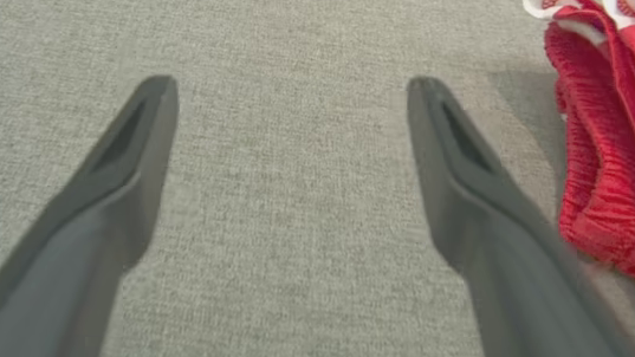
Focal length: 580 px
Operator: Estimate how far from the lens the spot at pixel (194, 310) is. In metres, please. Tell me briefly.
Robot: I'd say 0.173m.
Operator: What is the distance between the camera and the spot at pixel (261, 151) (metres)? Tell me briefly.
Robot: 0.208m.
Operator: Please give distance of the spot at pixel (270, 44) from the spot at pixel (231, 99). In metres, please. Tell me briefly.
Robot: approx 0.040m
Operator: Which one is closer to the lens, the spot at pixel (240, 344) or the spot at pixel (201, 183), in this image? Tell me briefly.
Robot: The spot at pixel (240, 344) is in front.
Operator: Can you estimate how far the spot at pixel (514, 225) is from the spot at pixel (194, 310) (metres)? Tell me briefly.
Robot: They're about 0.117m apart.
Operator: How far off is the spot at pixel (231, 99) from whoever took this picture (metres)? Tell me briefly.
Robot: That's 0.221m.
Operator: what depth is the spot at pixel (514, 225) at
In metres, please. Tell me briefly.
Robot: About 0.077m from the camera.
